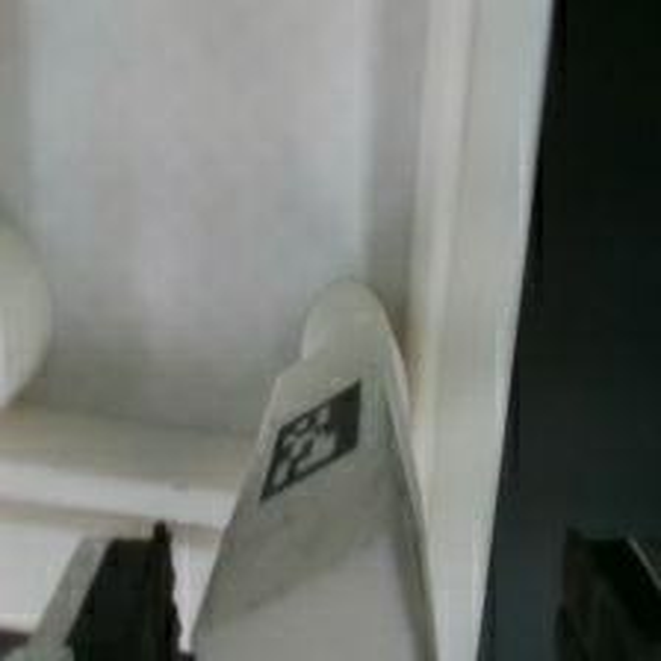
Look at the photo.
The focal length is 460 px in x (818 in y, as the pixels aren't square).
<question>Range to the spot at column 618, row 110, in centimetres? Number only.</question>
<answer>15.9</answer>
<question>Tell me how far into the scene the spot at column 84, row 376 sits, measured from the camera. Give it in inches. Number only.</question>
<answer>6.3</answer>
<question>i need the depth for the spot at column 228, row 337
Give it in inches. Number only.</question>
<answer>6.3</answer>
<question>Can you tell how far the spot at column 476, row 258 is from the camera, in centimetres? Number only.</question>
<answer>13.7</answer>
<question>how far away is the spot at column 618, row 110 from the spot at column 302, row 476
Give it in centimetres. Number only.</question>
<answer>13.7</answer>
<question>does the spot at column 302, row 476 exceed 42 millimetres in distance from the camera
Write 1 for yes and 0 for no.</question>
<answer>1</answer>
